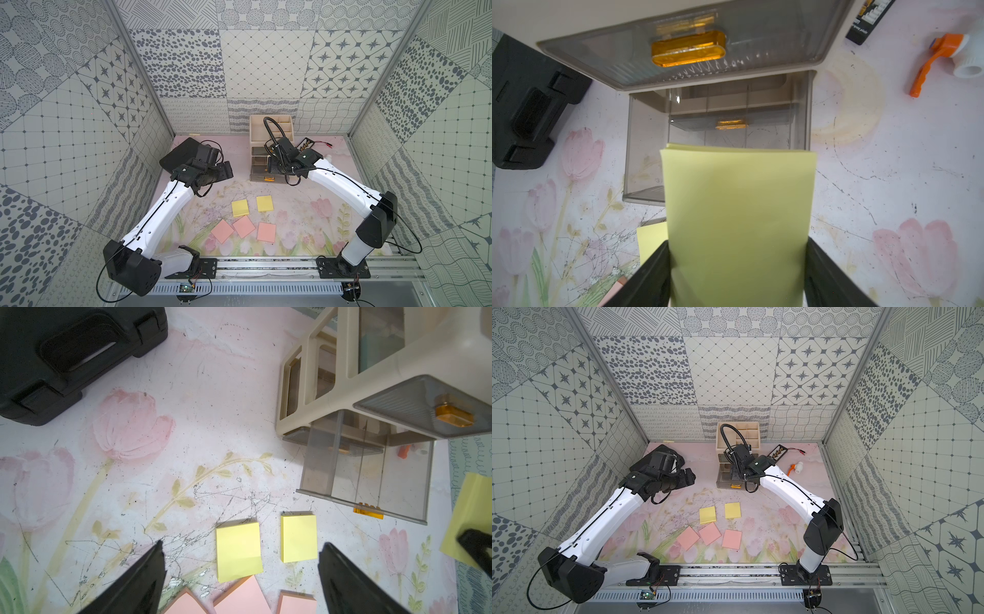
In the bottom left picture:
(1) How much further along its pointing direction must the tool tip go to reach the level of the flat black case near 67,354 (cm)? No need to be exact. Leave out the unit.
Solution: 20
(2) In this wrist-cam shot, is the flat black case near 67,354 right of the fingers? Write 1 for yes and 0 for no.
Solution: 0
